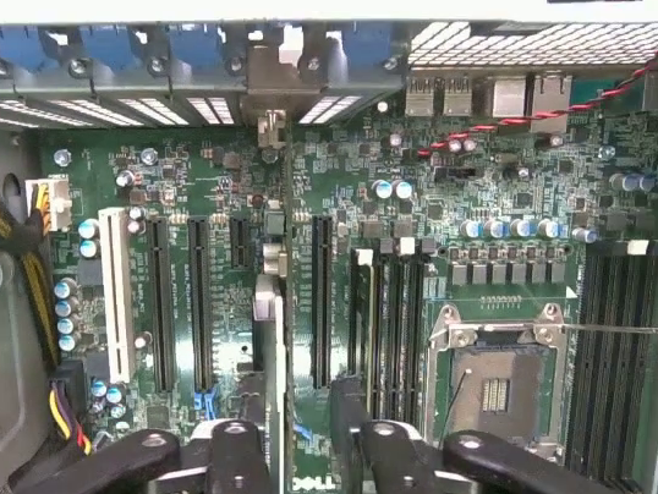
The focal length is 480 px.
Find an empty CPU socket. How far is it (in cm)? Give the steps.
Pixel: (493, 380)
Endpoints: (434, 369), (561, 378)
Size in pixels = √((561 − 434)² + (378 − 369)²) = 127 px
Real size ≈ 7.2 cm
Distance from the camera = focal length × real size ÷ size in pixels = 480 × 7.2 ÷ 127 = 27.2 cm
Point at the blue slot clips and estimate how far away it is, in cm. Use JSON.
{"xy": [115, 44], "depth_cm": 11.2}
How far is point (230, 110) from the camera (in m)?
0.17
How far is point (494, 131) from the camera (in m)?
0.24
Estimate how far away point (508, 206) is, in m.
0.24
